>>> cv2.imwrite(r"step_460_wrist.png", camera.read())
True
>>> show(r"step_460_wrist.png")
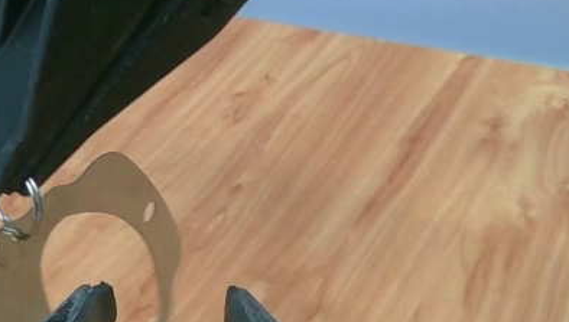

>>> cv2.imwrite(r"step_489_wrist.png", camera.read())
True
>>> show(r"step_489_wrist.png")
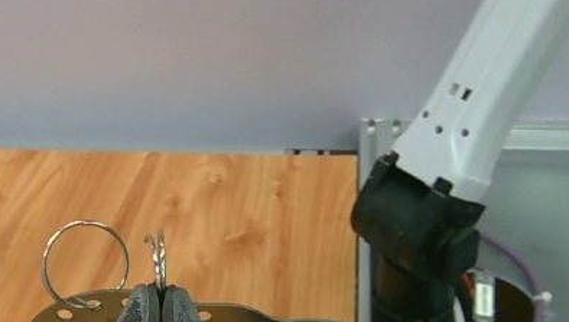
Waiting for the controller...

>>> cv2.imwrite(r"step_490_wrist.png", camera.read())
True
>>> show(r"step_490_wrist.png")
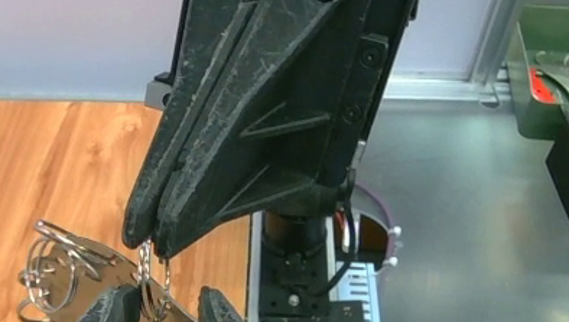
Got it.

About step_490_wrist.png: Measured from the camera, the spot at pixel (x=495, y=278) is 0.681 m away.
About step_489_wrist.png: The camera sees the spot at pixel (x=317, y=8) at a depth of 0.756 m.
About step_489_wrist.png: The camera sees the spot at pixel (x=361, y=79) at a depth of 0.804 m.
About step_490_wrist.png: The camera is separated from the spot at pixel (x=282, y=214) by 0.644 m.
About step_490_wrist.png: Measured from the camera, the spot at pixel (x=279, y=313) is 0.621 m away.
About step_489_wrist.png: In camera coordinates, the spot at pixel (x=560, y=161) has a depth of 0.760 m.
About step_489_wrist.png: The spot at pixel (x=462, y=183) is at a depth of 0.468 m.
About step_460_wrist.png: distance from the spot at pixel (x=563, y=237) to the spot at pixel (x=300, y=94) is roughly 0.273 m
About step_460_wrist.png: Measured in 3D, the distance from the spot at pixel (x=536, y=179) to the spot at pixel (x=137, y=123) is 0.363 m.
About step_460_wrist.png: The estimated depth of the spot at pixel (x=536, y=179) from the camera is 0.533 m.
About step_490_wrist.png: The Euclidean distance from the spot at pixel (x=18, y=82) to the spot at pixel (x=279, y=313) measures 0.561 m.
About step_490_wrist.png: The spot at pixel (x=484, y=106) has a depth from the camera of 0.888 m.
